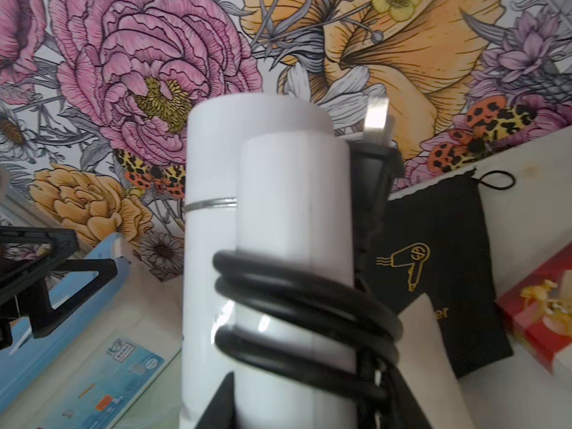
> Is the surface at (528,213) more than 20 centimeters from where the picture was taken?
Yep
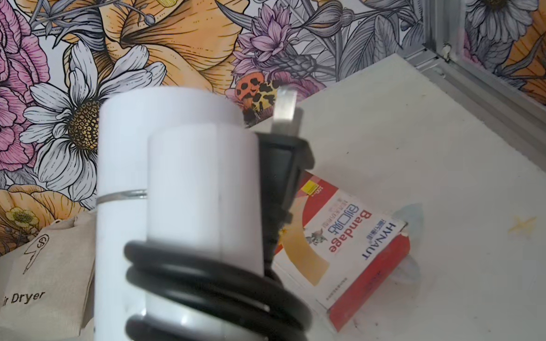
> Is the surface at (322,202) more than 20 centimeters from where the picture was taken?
Yep
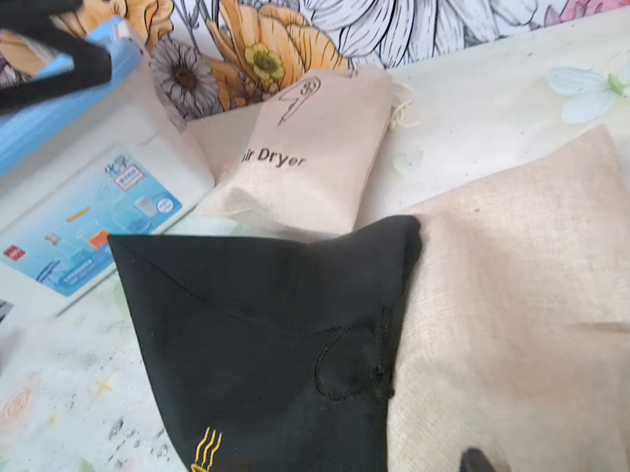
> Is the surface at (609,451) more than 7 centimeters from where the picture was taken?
Yep
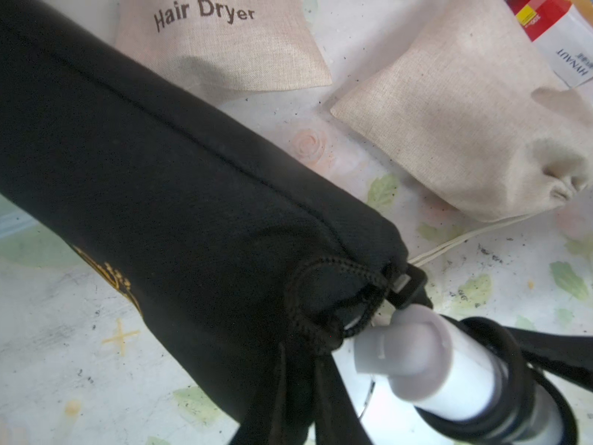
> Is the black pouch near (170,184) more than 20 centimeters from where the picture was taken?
Nope
